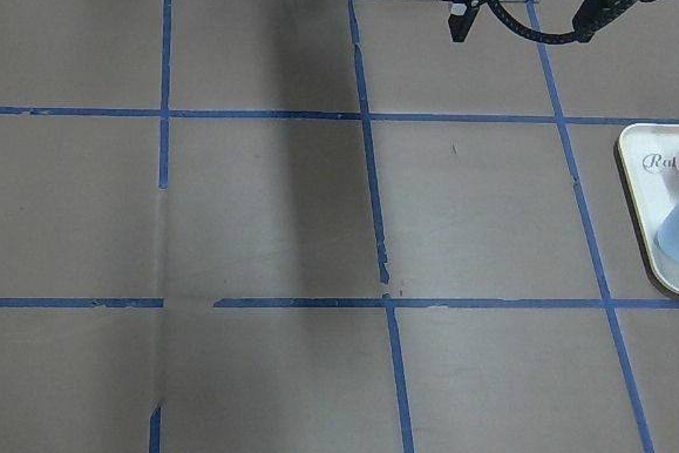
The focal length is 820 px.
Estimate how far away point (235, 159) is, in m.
0.943
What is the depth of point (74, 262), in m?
0.869
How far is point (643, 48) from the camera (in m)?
1.052
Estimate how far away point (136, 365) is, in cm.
82.1
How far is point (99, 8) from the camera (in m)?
1.041
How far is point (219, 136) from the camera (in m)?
0.952
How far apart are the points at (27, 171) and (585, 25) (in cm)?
60.3
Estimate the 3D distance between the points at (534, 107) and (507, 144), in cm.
6.6
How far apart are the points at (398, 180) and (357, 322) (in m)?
0.183
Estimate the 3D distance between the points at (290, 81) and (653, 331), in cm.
48.7
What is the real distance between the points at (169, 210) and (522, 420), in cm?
42.2
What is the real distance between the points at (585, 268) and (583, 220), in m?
0.060
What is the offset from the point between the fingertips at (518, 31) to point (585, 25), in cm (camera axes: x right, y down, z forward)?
4.4, -0.3, -0.9
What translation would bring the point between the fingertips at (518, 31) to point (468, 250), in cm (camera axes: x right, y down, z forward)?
5.7, 18.3, 31.6
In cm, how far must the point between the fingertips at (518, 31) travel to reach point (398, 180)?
37.3
